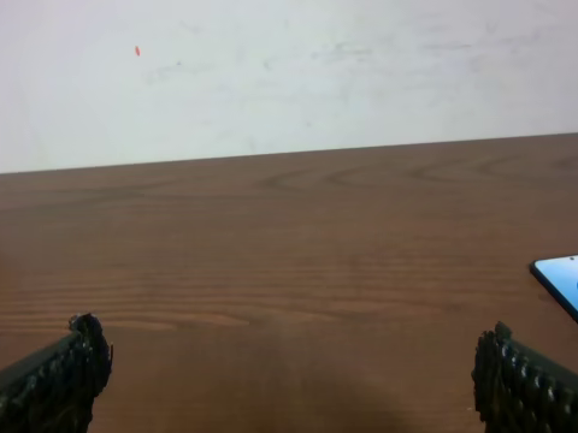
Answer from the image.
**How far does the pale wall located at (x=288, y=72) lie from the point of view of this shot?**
54.8 cm

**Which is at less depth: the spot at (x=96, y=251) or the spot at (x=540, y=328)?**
the spot at (x=540, y=328)

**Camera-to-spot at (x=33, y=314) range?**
34.5 cm

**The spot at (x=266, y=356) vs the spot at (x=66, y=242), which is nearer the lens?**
the spot at (x=266, y=356)

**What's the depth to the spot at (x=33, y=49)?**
52.5 cm

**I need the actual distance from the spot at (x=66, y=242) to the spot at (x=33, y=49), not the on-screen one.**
28.5 cm

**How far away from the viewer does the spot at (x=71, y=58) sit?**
53.2 cm

